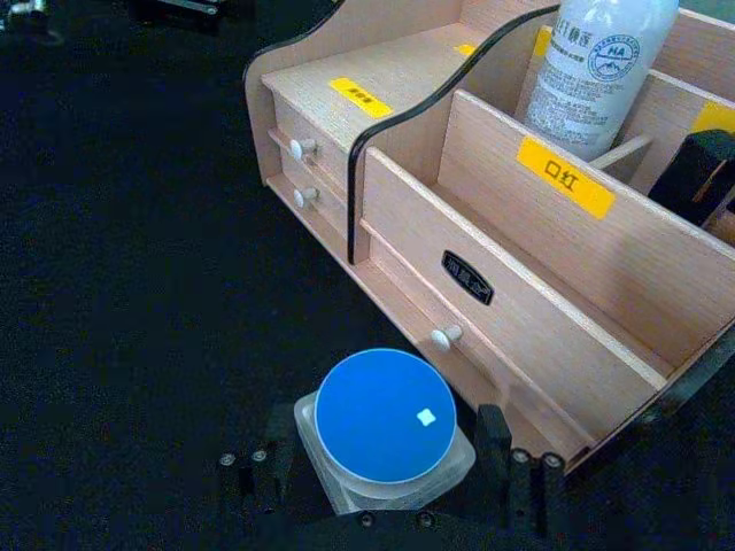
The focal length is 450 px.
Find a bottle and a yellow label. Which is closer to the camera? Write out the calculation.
Bottle: at (605, 43), depth: about 17.8 cm
Yellow label: at (544, 163), depth: about 20.7 cm
Comparison: 17.8 < 20.7
Closer: bottle
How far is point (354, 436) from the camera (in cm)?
16.4
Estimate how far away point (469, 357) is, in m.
0.236
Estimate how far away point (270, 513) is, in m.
0.120
